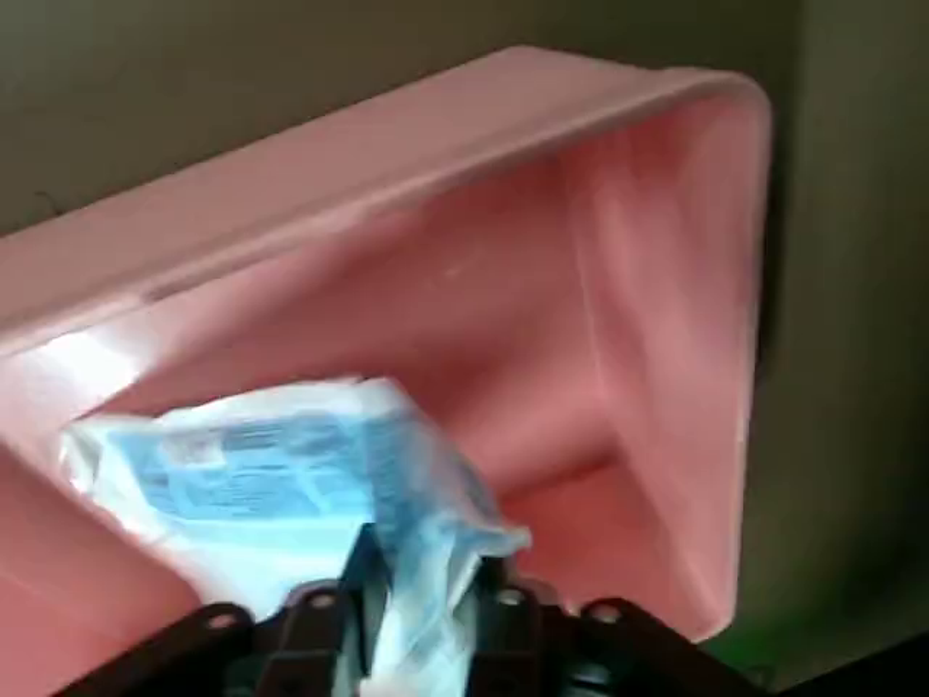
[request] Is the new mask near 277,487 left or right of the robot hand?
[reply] left
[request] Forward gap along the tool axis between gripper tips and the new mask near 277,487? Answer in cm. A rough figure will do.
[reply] 4
